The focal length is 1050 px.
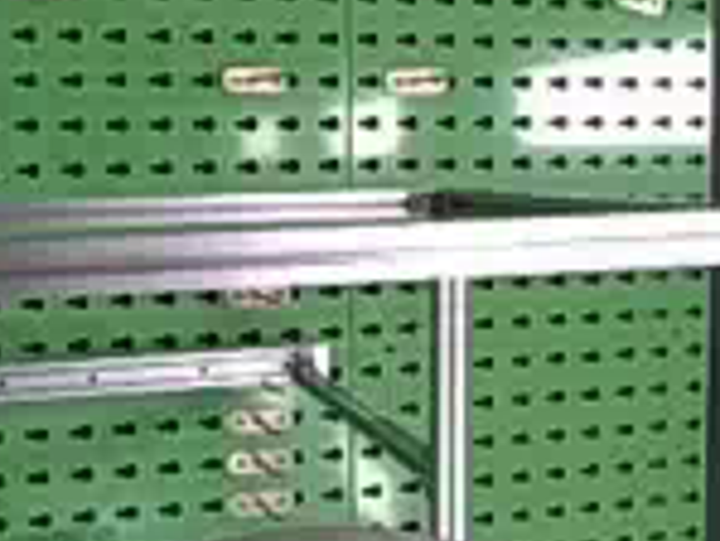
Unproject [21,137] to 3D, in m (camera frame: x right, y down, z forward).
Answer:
(-0.378, -0.148, 1.128)

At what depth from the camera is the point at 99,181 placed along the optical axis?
1.161 metres

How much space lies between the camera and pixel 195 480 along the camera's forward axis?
48.45 inches

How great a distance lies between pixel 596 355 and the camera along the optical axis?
1388mm

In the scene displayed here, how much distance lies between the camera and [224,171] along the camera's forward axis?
1.207 meters

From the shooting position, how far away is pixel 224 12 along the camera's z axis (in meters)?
1.190

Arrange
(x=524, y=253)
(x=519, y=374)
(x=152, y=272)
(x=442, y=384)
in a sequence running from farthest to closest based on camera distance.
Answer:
(x=519, y=374), (x=442, y=384), (x=524, y=253), (x=152, y=272)

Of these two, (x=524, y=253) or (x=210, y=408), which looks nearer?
(x=524, y=253)

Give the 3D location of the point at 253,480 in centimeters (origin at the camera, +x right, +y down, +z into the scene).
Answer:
(-13.0, 25.2, 125.3)

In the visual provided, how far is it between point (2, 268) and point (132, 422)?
88.6 cm

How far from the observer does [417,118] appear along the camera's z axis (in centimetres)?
127.9

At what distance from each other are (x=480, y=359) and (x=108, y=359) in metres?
0.469

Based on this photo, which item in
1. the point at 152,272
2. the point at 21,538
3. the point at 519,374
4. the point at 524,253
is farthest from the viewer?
the point at 519,374

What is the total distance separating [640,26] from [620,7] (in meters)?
0.037

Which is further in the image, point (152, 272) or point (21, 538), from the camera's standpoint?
point (21, 538)

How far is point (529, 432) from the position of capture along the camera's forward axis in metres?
1.366

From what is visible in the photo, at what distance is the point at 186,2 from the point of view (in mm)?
1175

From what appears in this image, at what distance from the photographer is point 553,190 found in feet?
4.420

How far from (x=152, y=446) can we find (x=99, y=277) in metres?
0.890

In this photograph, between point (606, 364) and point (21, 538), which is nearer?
point (21, 538)

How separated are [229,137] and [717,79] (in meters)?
0.702

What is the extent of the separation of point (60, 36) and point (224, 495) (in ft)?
1.864

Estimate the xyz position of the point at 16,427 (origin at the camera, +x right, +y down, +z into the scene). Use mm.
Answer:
(-390, 178, 1156)
